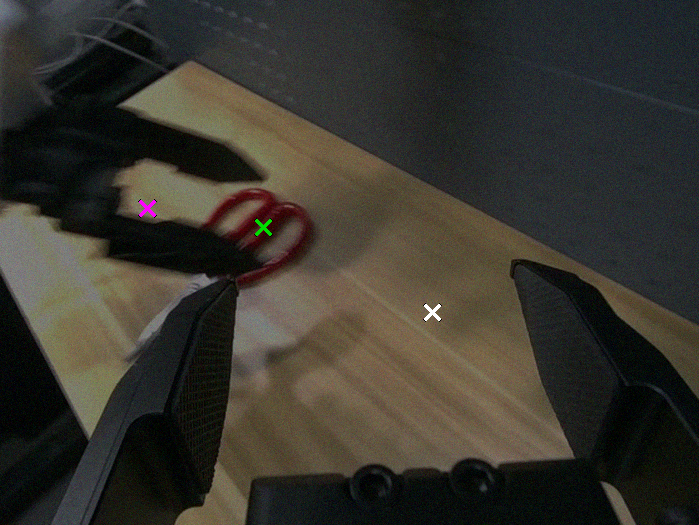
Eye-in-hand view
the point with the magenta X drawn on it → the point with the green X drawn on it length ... 13.4 centimetres
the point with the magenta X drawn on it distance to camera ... 44.9 centimetres
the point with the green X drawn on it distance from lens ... 38.8 centimetres
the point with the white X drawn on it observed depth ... 32.7 centimetres
